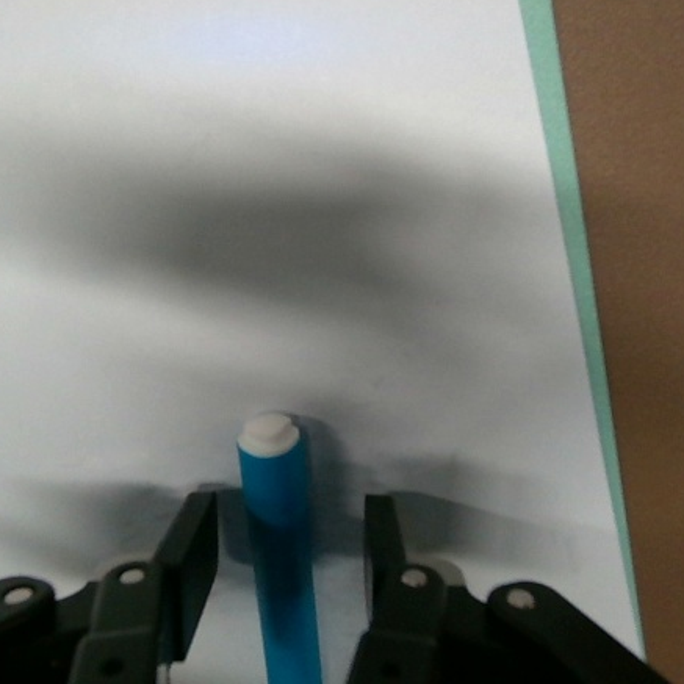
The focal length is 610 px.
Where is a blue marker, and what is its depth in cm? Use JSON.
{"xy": [273, 448], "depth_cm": 14.5}
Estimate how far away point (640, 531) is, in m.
0.168
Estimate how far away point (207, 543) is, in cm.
14.8
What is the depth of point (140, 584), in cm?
11.4
